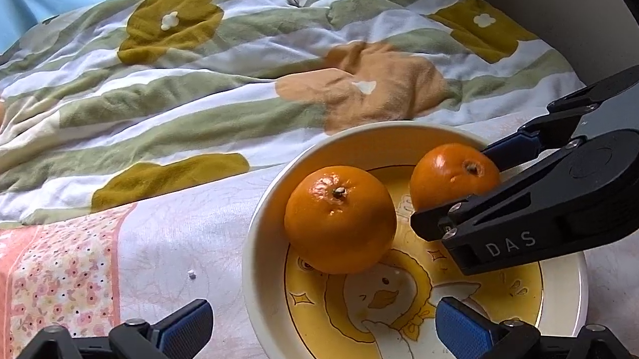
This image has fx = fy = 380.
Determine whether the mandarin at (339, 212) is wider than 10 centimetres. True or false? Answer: false
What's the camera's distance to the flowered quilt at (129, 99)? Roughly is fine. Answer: 61 centimetres
